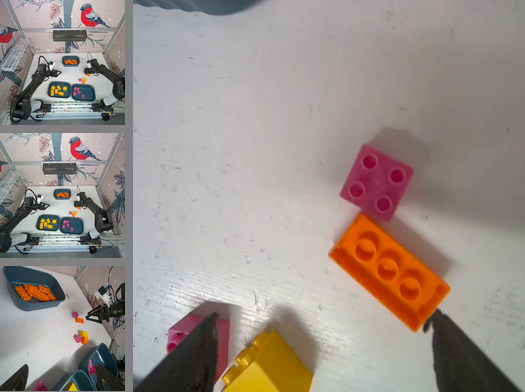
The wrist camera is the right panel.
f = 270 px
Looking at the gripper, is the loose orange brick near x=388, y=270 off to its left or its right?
Right
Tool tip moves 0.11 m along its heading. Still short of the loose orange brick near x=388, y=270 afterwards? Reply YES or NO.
NO
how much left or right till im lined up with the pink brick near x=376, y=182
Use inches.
Right: 1.2 in
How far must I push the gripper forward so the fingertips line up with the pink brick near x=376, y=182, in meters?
0.070 m
